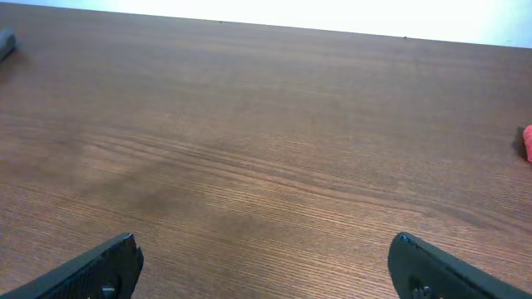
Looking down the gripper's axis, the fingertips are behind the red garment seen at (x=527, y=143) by 0.214 m.
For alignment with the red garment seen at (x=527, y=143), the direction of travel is right.
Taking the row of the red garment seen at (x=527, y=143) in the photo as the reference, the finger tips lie below it.
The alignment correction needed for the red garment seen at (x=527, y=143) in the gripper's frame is 0.302 m right and 0.051 m down.
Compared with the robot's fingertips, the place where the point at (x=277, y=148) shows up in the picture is higher.
